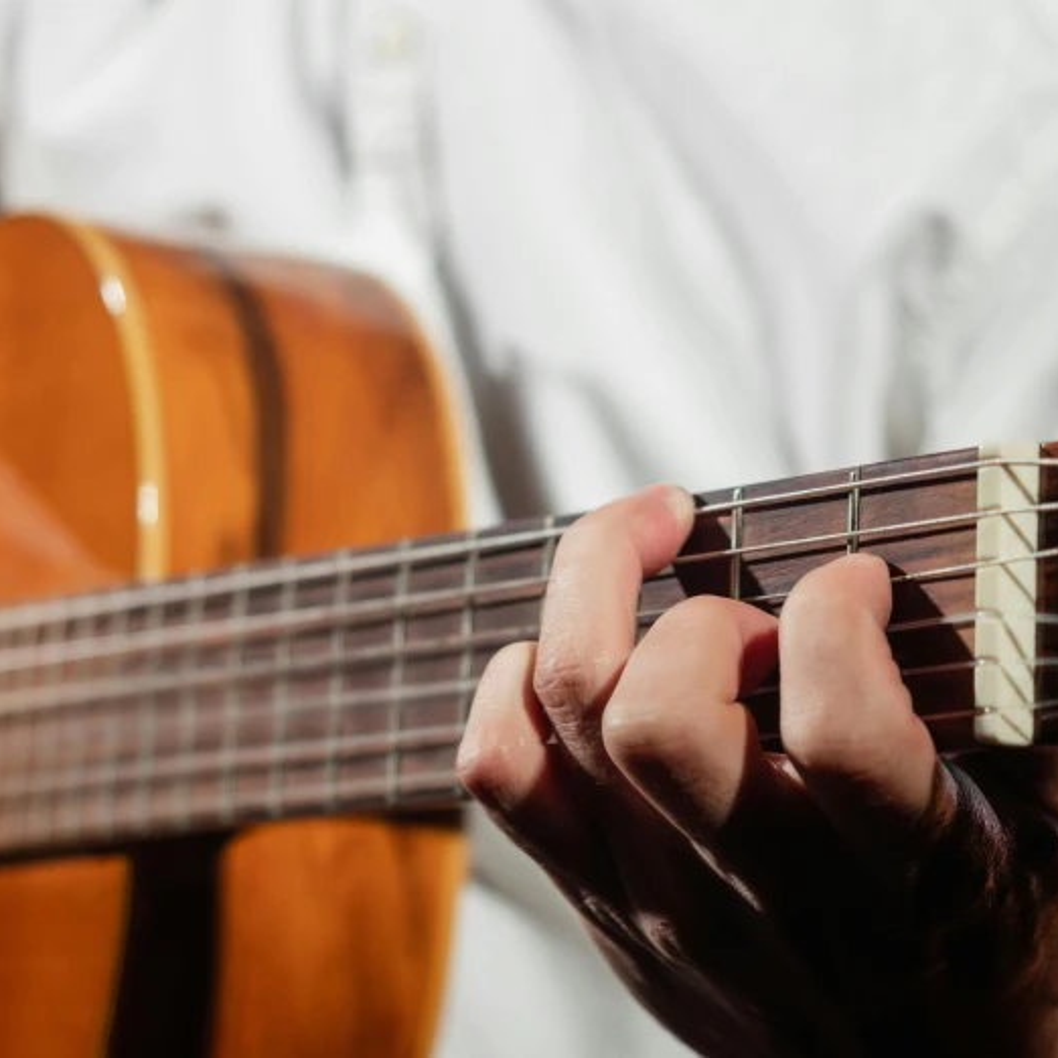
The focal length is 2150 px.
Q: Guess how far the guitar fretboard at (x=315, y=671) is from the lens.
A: That's 47.3 cm.
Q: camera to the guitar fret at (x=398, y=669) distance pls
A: Estimated at 44.9 cm.
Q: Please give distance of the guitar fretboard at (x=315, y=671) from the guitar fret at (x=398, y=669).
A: It's about 3.0 cm.
